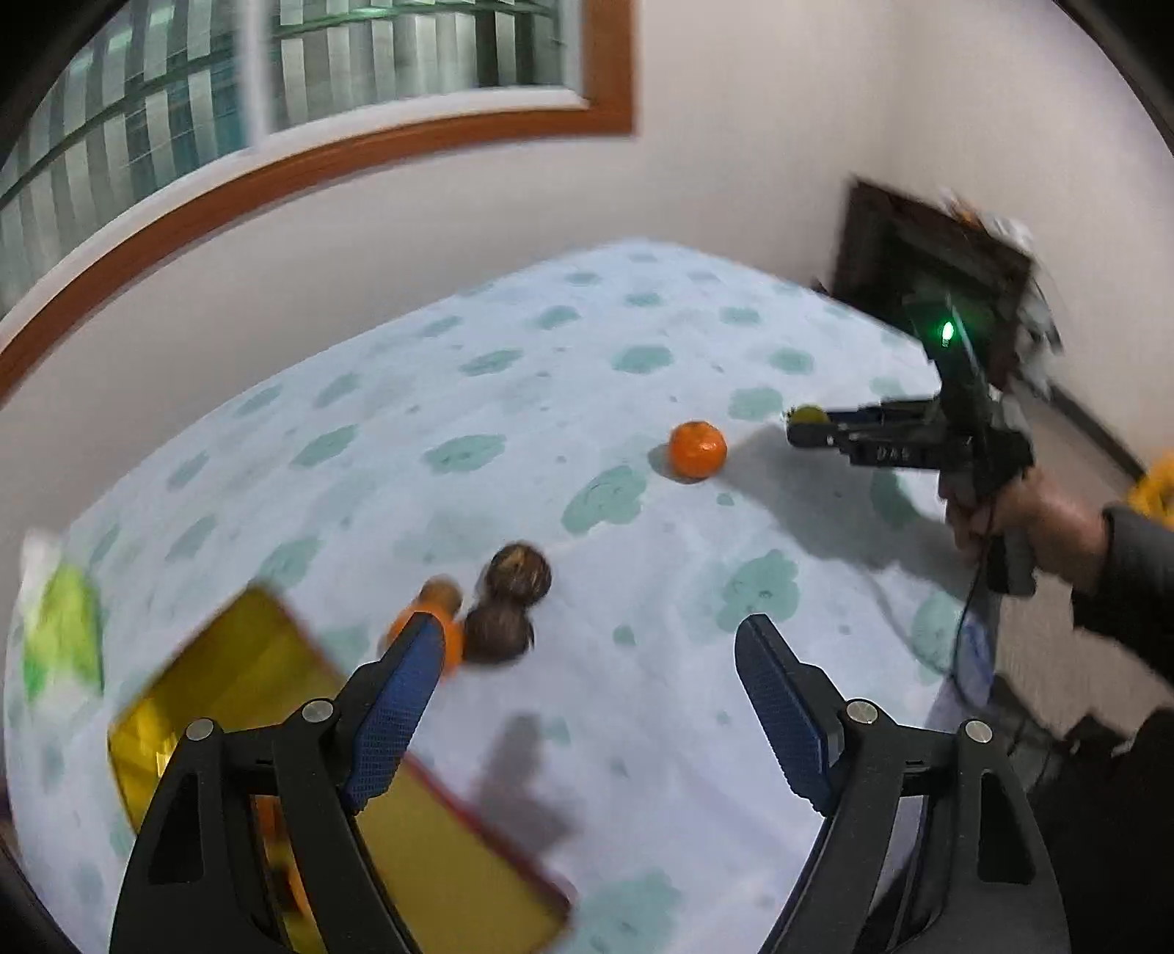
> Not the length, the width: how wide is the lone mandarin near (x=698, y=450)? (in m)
0.044
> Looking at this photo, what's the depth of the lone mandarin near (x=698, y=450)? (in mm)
300
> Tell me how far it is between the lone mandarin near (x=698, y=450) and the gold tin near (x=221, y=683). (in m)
0.351
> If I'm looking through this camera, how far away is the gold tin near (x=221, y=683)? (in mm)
191
